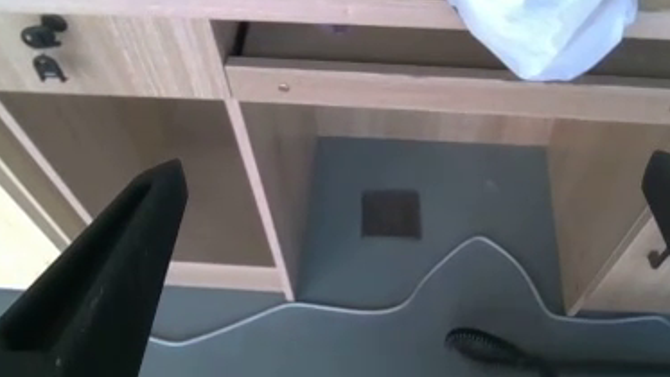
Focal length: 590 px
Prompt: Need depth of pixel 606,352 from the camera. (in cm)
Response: 93.7 centimeters

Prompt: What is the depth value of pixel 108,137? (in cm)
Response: 87.1 centimeters

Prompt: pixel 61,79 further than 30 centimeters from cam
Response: yes

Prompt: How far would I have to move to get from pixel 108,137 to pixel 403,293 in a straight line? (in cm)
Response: 53.1 centimeters

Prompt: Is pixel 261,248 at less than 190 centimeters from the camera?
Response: yes

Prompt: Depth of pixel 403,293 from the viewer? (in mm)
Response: 1010 millimeters

